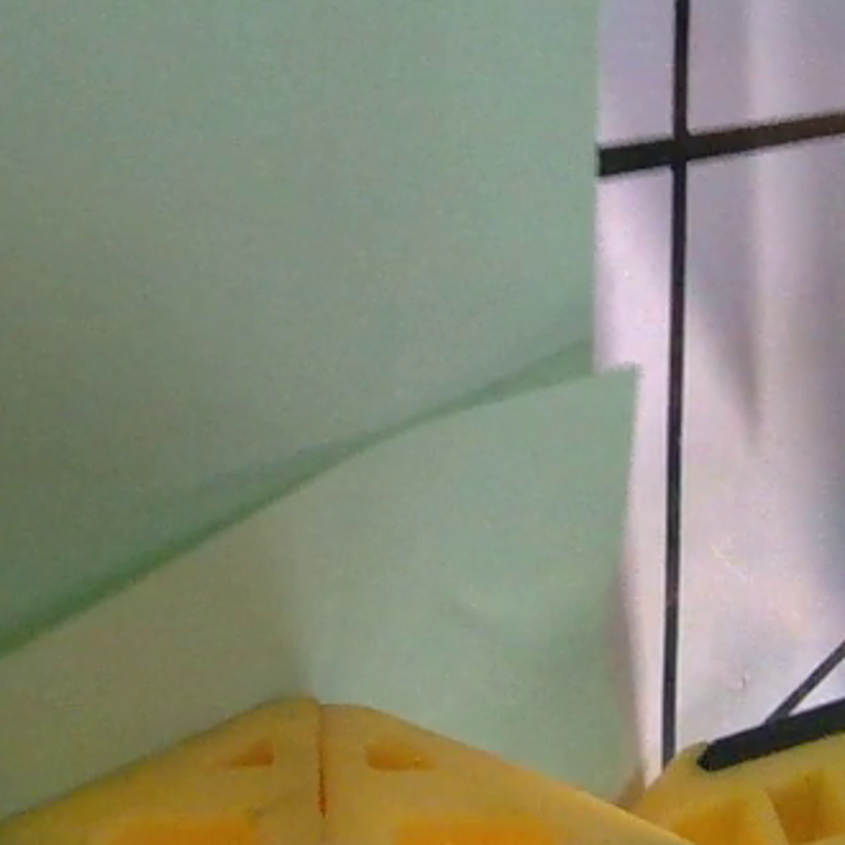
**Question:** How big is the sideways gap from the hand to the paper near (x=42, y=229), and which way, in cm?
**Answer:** 1.9 cm to the left

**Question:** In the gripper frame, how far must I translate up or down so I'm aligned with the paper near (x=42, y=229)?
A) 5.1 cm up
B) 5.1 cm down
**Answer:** A)

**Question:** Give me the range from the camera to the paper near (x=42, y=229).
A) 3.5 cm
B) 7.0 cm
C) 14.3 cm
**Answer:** B)

